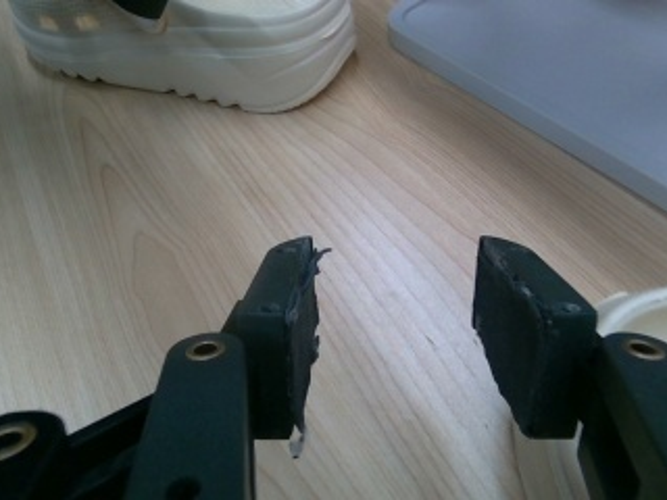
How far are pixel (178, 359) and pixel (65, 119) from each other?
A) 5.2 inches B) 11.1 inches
B)
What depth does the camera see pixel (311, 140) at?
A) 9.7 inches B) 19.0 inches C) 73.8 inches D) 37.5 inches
A)
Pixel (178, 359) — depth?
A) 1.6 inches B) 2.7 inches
B)
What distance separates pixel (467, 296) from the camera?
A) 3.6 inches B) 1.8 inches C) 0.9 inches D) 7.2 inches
D)
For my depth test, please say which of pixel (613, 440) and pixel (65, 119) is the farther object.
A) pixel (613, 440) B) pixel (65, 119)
B)
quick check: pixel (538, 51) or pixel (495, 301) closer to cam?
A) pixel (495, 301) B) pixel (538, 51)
A)
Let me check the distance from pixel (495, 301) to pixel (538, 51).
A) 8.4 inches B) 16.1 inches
A)
